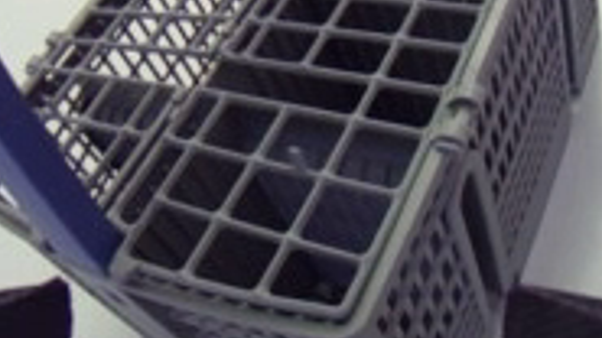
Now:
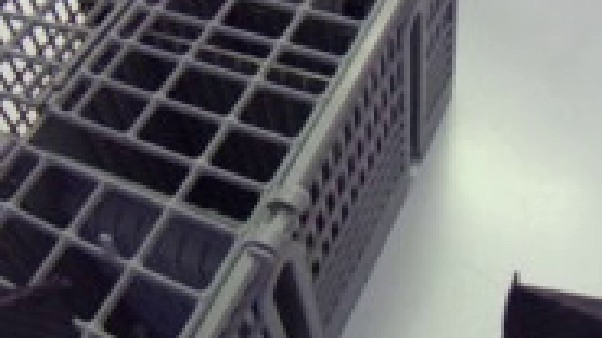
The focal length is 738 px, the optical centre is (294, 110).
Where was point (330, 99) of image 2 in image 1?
[491, 7]
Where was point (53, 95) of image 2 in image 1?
[224, 42]
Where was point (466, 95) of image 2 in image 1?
out of view
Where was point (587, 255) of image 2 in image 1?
out of view
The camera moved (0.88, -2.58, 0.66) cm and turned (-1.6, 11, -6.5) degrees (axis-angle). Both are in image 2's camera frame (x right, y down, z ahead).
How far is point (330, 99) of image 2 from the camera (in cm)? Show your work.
Match in image 1: (491, 7)
Lens distortion: small
Without the rotation = (491, 7) rotated by (1.6, -11, 6.5) degrees = (357, 4)
Shift in y = 4 − 99 = -95 px
Pixels from centre = 4 − 110 = -106 px
Depth = (focal length × move down − pixels from centre × move ahead) / shift = (738 × (-2.58) − (-106) × 0.66) / (-95) = (-1904.04 − (-69.96)) / (-95) = -1834.08 / (-95) = 19.3 cm
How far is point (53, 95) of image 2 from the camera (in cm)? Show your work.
Match in image 1: (224, 42)
Lens distortion: too large to triangulate
Estimated depth ≈ 19.6 cm
